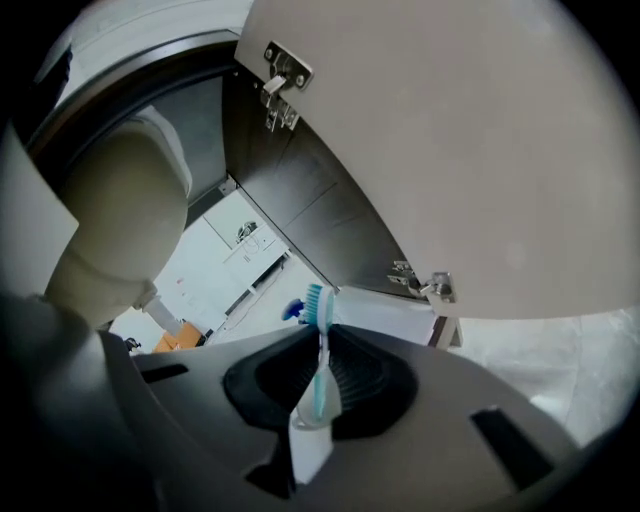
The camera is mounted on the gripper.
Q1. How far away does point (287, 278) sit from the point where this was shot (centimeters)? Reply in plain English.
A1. The z-distance from the camera to point (287, 278) is 214.1 centimeters.

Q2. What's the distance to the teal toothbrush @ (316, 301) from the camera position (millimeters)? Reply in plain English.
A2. The distance from the camera to the teal toothbrush @ (316, 301) is 104 millimeters.

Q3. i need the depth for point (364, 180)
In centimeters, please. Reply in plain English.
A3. From the lens, point (364, 180) is about 13.4 centimeters away.

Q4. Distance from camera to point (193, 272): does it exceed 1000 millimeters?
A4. Yes

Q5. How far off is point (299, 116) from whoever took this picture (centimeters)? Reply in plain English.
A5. The distance from the camera to point (299, 116) is 14.1 centimeters.

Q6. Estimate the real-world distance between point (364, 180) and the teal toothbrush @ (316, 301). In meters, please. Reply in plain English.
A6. The Euclidean distance from point (364, 180) to the teal toothbrush @ (316, 301) measures 0.117 meters.

